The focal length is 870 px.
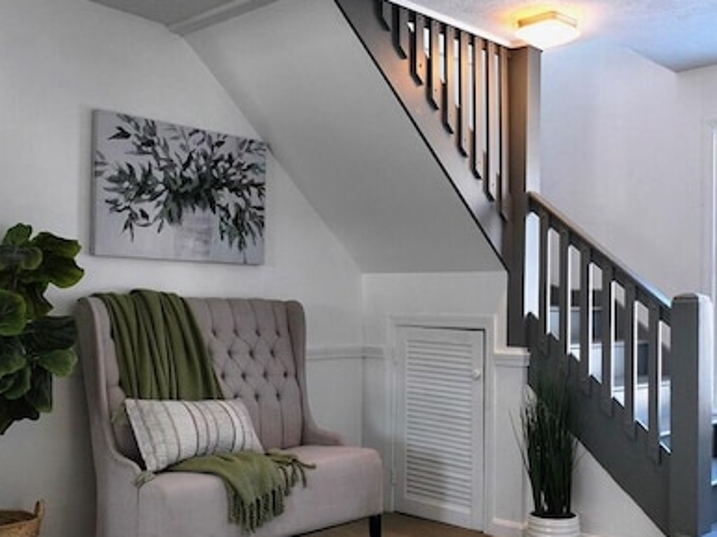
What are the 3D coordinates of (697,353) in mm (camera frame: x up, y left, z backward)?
(-359, -1423, -3574)

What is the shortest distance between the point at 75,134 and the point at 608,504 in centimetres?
286

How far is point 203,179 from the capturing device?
4.17 meters

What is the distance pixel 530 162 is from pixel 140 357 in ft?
6.82

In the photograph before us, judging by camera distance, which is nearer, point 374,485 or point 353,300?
point 374,485

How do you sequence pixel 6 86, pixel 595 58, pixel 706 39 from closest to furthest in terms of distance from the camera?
pixel 6 86 → pixel 706 39 → pixel 595 58

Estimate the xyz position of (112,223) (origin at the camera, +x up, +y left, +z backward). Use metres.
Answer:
(0.19, 1.06, -3.80)

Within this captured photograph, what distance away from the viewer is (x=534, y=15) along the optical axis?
3935mm

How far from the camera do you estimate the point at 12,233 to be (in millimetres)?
3202

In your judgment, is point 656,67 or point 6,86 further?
point 656,67

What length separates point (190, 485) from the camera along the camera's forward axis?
3139 millimetres

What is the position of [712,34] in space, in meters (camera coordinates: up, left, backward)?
(1.14, -1.72, -4.18)

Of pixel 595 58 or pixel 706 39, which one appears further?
pixel 595 58

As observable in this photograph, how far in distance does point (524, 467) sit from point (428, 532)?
2.01 feet

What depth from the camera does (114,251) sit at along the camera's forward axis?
3.81 m

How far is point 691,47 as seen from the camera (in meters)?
4.40

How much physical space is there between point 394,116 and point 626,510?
2046 mm

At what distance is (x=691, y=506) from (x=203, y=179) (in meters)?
2.64

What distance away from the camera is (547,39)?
4.11 metres

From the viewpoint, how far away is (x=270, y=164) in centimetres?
453

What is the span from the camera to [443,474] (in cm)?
453

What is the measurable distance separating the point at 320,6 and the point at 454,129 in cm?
86

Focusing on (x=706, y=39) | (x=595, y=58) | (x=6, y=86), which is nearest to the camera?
(x=6, y=86)
